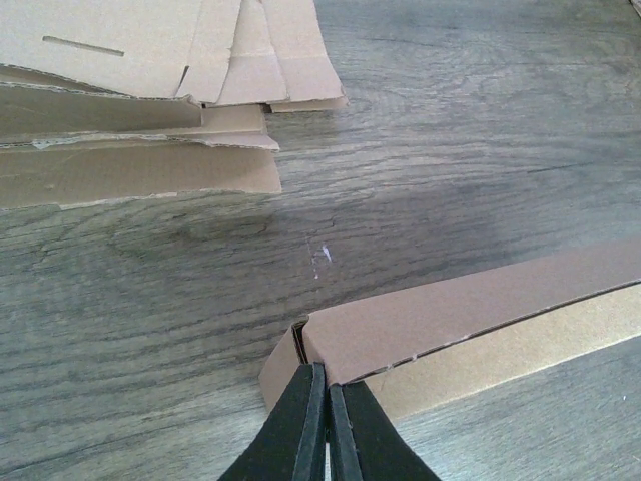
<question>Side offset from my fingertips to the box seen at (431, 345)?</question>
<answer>right: 2.5 centimetres</answer>
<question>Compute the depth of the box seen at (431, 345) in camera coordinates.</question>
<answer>9.3 centimetres</answer>
